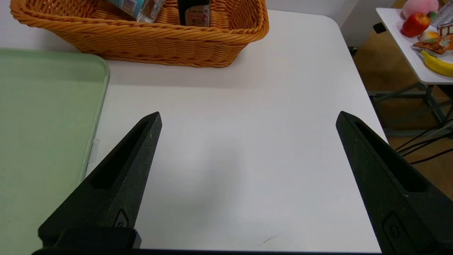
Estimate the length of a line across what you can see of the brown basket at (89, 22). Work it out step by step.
Actual size ≈ 25.9 cm
Edges: (55, 33), (266, 33)
Size in the image = 266 - 55 = 211 px
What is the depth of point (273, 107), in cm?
34.9
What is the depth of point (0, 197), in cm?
23.1
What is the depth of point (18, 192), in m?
0.24
